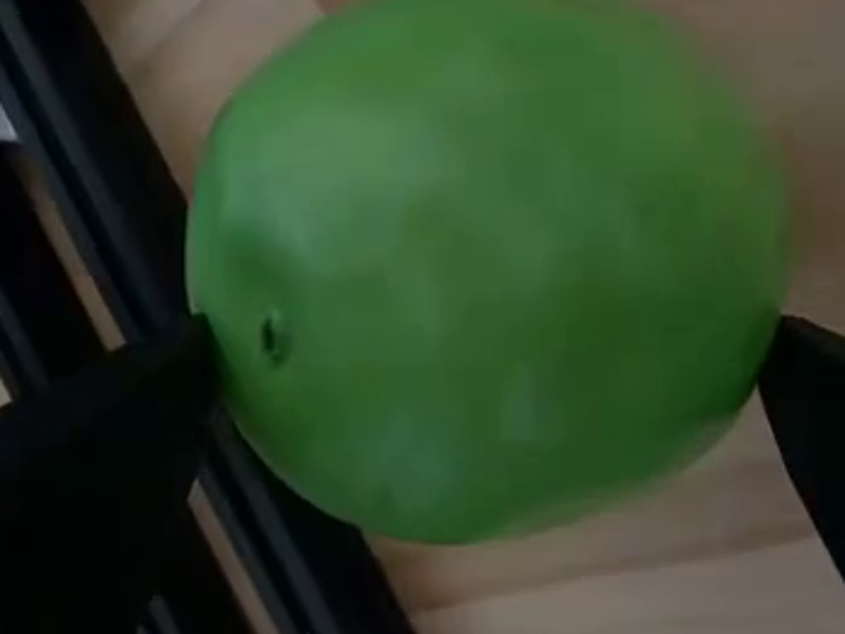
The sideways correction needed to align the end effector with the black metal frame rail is 0.10 meters to the left.
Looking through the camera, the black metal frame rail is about 0.19 meters away.
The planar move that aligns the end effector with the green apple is 0.00 meters to the left and 0.02 meters up.
